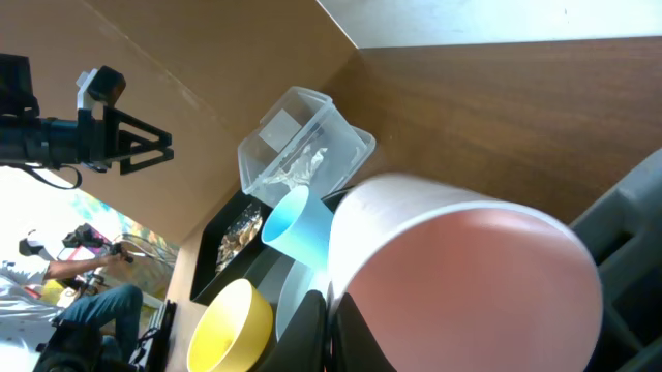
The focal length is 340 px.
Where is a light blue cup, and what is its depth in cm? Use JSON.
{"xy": [297, 225], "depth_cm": 33.2}
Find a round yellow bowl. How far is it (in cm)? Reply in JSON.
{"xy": [242, 340], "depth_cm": 36.2}
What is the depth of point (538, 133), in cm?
31.0
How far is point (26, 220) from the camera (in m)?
2.242
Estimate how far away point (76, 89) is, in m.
0.842
